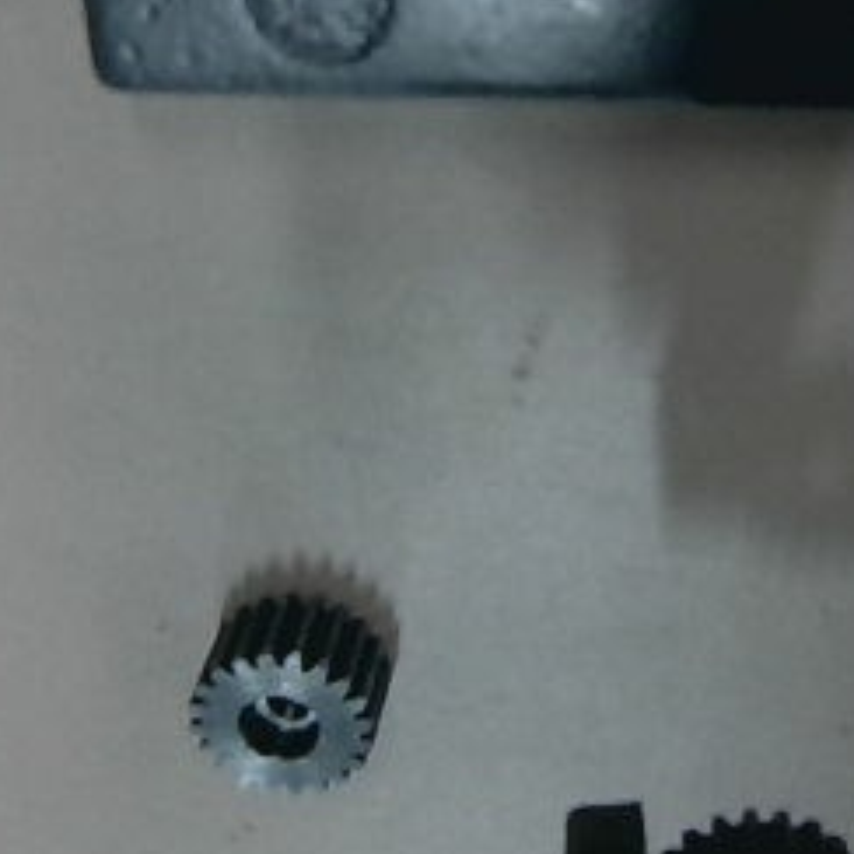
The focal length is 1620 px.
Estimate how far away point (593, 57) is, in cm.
15.0
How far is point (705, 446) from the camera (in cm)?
18.1
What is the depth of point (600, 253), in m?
0.171
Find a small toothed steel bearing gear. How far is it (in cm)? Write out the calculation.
Position in the image: (285, 712)
Edge pixels: (263, 790), (318, 595)
Span in the image = sqrt((318 - 263)^2 + (790 - 595)^2) = 203 px
Actual span: about 2.4 cm
Depth = focal length * actual span / span in the image = 1620 * 2.4 / 203 = 19.2 cm
